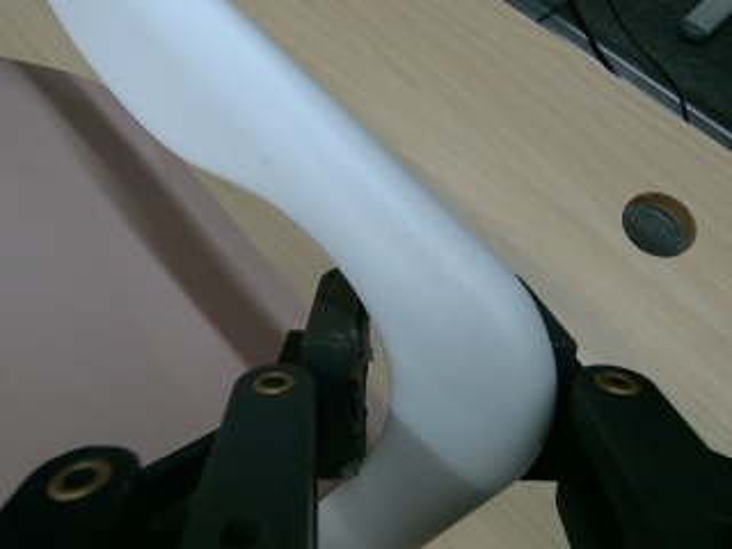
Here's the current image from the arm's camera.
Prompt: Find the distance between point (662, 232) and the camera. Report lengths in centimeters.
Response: 34.4 centimeters

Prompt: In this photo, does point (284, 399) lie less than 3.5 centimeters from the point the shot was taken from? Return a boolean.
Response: false

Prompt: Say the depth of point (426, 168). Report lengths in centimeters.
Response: 36.5 centimeters

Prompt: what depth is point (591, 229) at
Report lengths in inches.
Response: 13.4 inches

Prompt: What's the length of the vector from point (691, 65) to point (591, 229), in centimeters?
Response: 109.0 centimeters

